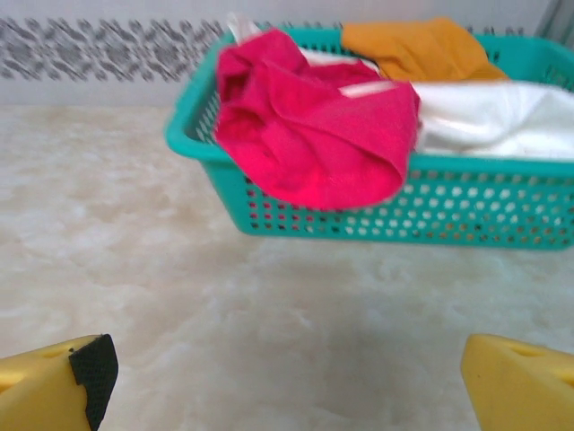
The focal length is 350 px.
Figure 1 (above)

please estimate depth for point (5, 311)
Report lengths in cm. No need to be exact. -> 24 centimetres, roughly.
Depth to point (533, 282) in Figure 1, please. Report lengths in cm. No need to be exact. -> That's 27 centimetres.
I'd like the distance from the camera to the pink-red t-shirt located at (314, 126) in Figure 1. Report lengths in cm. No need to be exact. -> The depth is 19 centimetres.
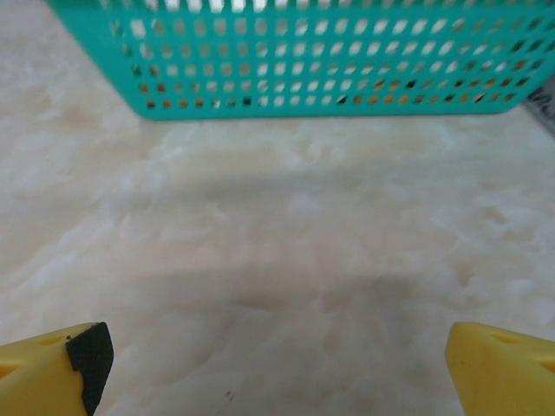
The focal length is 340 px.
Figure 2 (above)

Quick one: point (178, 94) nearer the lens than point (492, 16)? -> No.
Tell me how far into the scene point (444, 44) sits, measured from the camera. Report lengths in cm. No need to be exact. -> 20 centimetres from the camera.
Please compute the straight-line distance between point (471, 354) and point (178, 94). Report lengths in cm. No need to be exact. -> I'd say 21 centimetres.
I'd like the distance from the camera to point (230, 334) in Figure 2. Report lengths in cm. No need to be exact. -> Approximately 15 centimetres.
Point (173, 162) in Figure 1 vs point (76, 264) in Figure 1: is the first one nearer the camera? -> No.
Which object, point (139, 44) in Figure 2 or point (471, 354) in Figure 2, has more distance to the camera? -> I think point (139, 44) in Figure 2.
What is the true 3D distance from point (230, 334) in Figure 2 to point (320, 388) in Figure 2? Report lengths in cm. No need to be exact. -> Around 4 centimetres, point to point.
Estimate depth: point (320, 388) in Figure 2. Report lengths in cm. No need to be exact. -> The camera is 14 centimetres from point (320, 388) in Figure 2.
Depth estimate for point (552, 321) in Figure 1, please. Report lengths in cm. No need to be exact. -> 24 centimetres or so.
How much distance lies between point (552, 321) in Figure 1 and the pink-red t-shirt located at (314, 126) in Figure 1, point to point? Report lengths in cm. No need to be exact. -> Looks like 22 centimetres.
